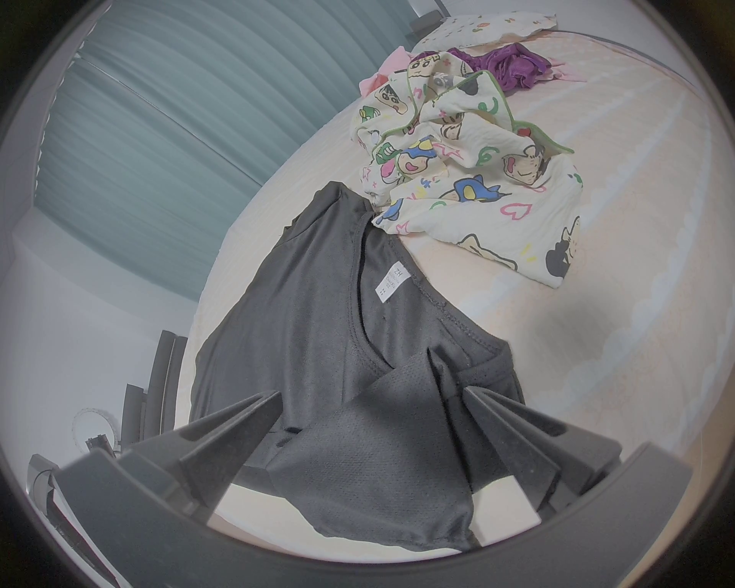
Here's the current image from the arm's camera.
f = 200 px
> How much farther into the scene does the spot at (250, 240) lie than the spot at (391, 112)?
approximately 36.3cm
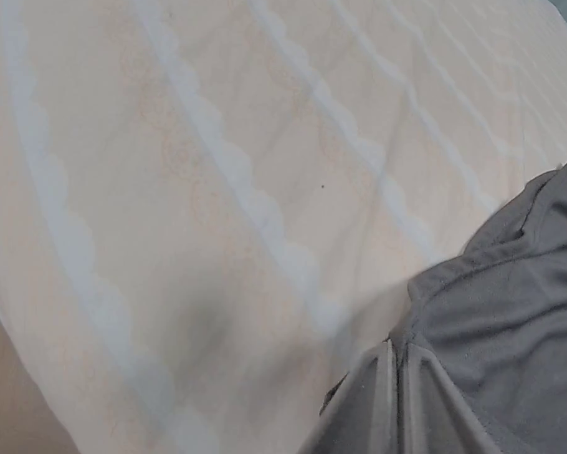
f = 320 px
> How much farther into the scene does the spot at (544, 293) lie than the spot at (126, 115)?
approximately 2.3cm
